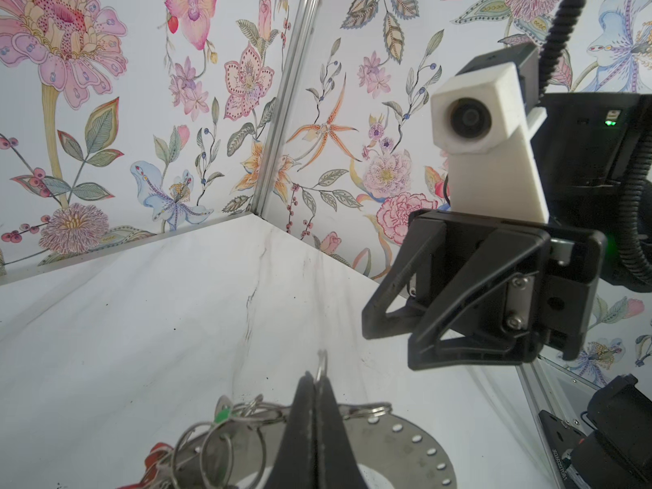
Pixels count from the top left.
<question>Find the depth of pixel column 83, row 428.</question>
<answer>23.9 centimetres</answer>
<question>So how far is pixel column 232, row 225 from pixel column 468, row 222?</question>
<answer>59.8 centimetres</answer>
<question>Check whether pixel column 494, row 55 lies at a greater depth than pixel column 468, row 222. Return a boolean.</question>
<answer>false</answer>
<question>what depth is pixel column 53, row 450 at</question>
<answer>22.0 centimetres</answer>
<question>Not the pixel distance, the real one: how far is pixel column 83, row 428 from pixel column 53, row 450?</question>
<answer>2.1 centimetres</answer>
